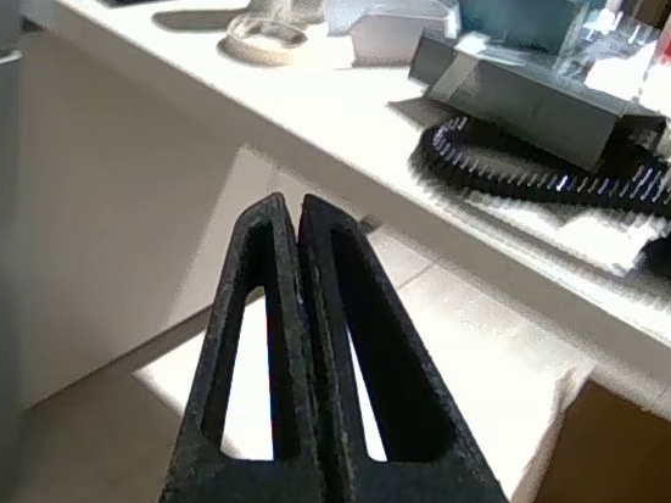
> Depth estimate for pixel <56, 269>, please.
about 104.5cm
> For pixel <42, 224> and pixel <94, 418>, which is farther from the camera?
pixel <94, 418>
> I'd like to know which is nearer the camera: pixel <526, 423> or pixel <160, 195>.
pixel <160, 195>
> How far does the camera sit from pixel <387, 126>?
about 66.3cm
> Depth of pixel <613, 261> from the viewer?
about 56.3cm
